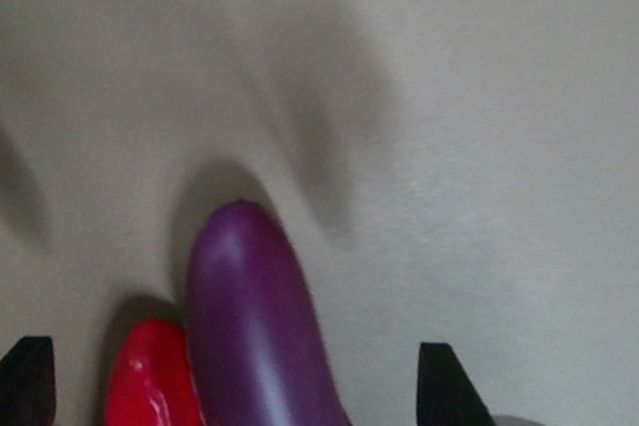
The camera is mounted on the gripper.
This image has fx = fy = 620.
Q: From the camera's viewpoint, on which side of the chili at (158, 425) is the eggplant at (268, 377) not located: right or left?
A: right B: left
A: B: left
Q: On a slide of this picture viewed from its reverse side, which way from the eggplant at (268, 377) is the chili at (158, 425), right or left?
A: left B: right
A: B: right
